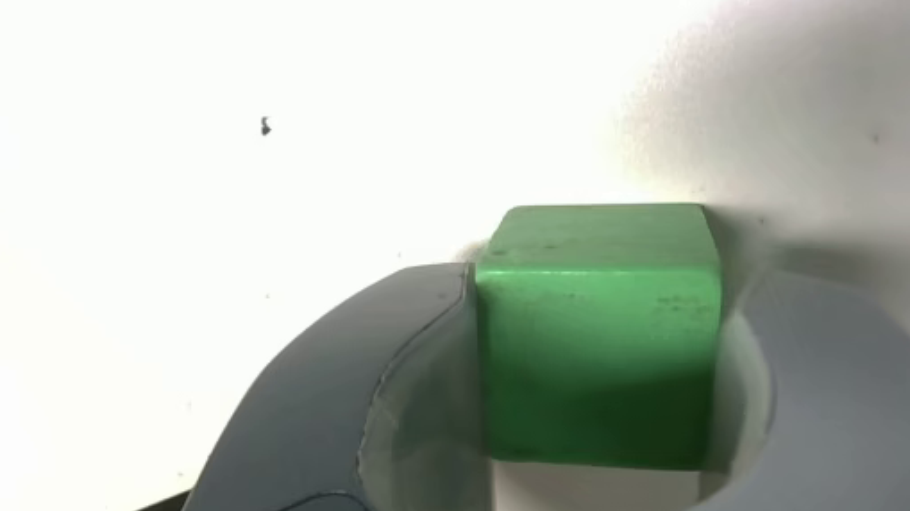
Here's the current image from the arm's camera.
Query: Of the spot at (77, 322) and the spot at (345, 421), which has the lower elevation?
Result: the spot at (77, 322)
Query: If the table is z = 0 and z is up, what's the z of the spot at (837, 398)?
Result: ~75 mm
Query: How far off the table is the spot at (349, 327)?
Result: ~61 mm
